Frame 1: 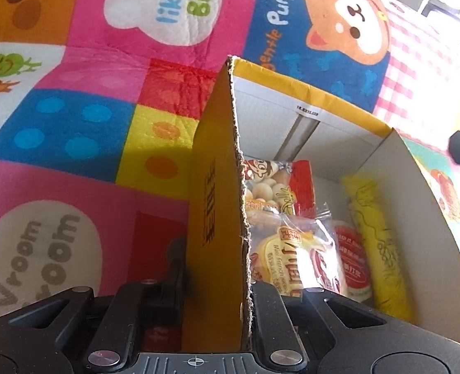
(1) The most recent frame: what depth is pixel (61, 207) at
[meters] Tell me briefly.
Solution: It's 0.160 m away.
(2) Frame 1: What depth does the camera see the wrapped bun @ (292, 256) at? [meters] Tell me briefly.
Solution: 0.148 m, roughly.
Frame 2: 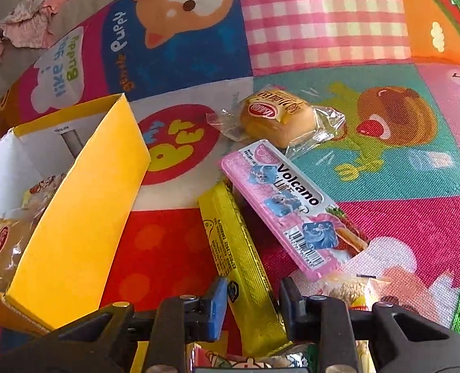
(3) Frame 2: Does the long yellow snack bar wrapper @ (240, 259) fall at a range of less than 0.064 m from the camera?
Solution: no
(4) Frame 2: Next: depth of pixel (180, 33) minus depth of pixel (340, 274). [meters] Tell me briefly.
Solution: That's about 0.188 m.
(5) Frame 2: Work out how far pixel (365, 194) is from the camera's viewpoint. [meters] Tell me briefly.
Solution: I'd estimate 0.211 m.
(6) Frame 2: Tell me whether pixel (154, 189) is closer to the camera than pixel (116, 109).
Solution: no
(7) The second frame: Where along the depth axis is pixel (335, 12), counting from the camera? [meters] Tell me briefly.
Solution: Maybe 0.302 m.
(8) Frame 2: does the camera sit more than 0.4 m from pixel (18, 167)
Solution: no
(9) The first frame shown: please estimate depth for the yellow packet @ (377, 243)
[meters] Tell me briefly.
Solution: Its depth is about 0.210 m.
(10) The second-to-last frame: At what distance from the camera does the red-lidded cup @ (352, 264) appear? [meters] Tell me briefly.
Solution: It's roughly 0.199 m from the lens.
